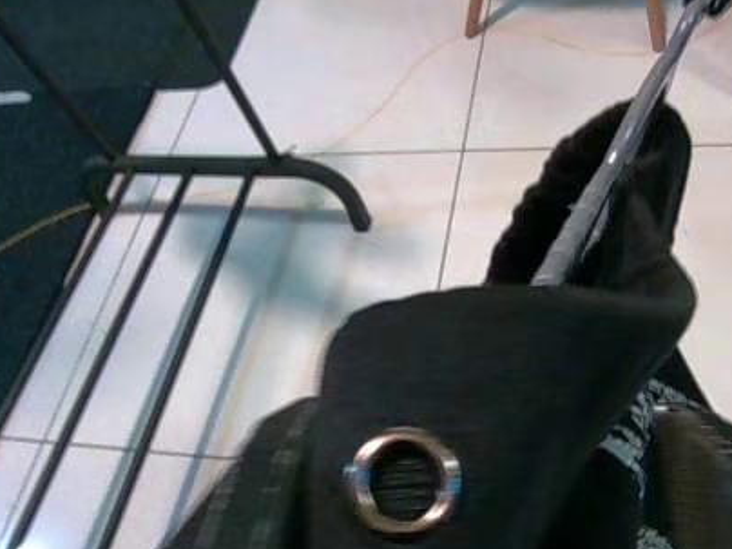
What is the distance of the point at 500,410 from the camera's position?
0.257ft

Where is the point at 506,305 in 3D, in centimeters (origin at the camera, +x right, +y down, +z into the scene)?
(1.6, 0.4, 8.3)

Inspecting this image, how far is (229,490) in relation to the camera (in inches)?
3.18

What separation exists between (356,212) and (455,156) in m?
0.215

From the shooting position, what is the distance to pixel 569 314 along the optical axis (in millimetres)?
83

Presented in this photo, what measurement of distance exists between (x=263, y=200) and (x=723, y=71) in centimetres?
80.9

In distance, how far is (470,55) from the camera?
138.6cm

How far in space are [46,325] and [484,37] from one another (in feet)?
3.014

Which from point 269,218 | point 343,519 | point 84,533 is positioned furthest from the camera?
point 269,218

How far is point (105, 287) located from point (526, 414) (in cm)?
122.8

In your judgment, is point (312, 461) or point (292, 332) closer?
point (312, 461)

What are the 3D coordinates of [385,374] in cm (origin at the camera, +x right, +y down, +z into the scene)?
(0.2, 1.1, 8.3)

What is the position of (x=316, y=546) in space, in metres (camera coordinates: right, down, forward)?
(-0.005, 0.028, 0.076)

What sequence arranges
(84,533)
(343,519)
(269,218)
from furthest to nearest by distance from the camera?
(269,218) → (84,533) → (343,519)

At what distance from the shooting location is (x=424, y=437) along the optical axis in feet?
0.251

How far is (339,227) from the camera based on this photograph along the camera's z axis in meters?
1.196

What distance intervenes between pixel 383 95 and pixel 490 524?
1.341 m

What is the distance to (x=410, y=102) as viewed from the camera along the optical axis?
1.343m

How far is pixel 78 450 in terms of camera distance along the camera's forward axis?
1.058 metres

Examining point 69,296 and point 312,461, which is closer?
point 312,461

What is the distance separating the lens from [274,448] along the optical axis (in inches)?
3.38

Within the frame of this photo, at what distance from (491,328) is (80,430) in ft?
3.610

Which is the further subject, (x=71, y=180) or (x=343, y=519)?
(x=71, y=180)
